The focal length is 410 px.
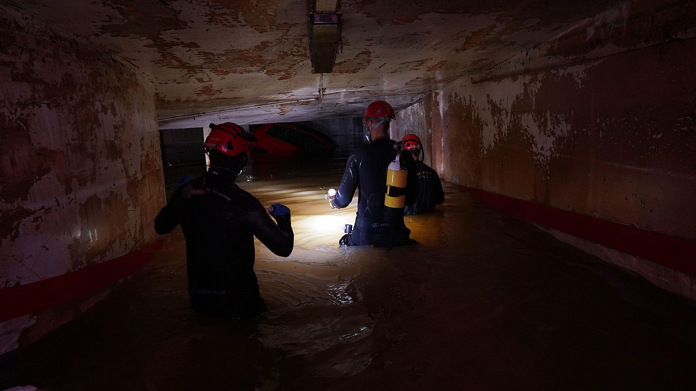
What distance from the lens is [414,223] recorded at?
604 centimetres

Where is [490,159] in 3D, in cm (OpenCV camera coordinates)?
(233, -59, 666)

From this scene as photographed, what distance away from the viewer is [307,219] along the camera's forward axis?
6.54m

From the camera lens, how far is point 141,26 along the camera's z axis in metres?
3.46

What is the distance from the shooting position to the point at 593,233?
4234mm

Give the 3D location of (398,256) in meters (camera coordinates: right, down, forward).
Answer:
(0.56, 0.68, 4.53)

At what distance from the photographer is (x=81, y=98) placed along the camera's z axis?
348 centimetres

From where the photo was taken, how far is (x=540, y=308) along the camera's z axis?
3.18 meters

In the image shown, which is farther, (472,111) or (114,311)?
(472,111)

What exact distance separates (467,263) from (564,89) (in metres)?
2.27

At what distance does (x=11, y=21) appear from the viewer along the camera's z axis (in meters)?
2.85

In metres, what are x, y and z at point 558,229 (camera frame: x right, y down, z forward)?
(2.51, 0.40, 4.86)

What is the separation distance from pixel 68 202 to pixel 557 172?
5.01 meters

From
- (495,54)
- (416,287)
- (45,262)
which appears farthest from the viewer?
(495,54)

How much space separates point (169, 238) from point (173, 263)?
1072 mm

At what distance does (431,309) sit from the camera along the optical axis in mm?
3273

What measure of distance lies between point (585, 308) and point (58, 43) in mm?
4654

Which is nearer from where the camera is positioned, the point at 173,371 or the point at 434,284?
the point at 173,371

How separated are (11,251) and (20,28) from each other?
62.7 inches

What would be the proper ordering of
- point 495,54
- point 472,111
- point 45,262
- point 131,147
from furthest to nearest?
point 472,111, point 495,54, point 131,147, point 45,262

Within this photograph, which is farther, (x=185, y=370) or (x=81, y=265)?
(x=81, y=265)

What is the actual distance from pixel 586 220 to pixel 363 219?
241cm

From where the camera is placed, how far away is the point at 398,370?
249cm
